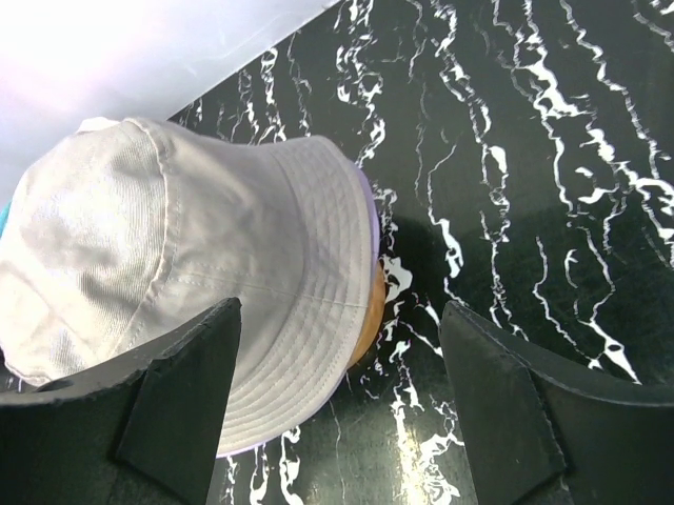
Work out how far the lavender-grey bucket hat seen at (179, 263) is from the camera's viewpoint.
It's roughly 193mm from the lens.
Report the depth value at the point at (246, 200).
218mm from the camera.
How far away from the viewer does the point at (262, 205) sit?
I'd say 225mm.
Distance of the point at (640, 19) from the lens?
307mm from the camera.
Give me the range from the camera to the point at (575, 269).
I'd estimate 289mm.
